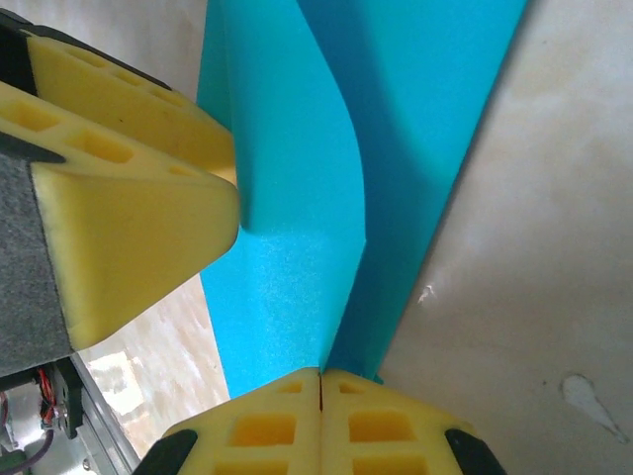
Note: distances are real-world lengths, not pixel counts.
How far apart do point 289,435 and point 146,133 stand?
89 mm

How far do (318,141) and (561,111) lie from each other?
0.05 m

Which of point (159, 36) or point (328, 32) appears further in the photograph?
point (159, 36)

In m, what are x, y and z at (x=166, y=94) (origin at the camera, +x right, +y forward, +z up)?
(-0.046, 0.118, 0.045)

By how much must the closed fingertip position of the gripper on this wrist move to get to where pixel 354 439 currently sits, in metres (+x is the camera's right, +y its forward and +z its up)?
(0.006, -0.022, -0.001)

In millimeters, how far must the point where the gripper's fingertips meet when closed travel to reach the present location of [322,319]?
18

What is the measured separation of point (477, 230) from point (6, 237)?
7.8cm

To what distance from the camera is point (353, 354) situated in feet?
0.32

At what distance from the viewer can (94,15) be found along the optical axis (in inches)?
7.05

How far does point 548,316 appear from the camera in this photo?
68 millimetres

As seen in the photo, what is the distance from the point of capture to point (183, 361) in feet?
0.56

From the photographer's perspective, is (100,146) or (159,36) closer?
(100,146)

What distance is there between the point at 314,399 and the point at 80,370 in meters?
0.31

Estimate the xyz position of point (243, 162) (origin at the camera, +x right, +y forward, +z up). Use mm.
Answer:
(-21, 113, 23)

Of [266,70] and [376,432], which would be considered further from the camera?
[266,70]

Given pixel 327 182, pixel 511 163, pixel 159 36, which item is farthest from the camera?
pixel 159 36

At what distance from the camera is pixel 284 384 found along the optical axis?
8.1cm

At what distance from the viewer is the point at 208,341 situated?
6.04 inches

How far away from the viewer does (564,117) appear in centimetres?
6.1

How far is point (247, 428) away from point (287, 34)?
0.291 ft

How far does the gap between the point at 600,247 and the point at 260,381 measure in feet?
0.33

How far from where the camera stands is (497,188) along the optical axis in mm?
70

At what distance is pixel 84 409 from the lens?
320 mm

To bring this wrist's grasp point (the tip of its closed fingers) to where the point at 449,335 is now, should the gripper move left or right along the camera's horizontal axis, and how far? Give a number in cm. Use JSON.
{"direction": "right", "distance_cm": 2.7}

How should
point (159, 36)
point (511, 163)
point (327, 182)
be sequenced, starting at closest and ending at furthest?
point (511, 163), point (327, 182), point (159, 36)

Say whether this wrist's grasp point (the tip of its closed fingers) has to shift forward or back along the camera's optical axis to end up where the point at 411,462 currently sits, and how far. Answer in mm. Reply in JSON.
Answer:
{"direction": "back", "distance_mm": 35}

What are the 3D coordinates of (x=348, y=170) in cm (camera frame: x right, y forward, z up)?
(0.7, 9.1, 1.7)
